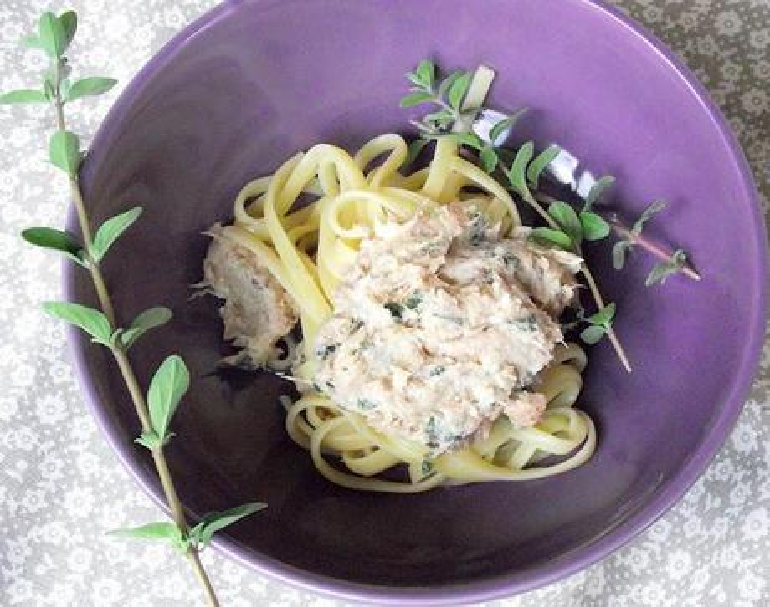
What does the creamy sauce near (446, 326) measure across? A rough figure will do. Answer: 0.07 metres
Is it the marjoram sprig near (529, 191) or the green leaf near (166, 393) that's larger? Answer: the marjoram sprig
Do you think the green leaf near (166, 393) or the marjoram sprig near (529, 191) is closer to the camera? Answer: the green leaf
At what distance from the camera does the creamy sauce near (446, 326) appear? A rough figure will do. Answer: 0.52 metres
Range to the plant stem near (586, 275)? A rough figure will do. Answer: 0.55 metres
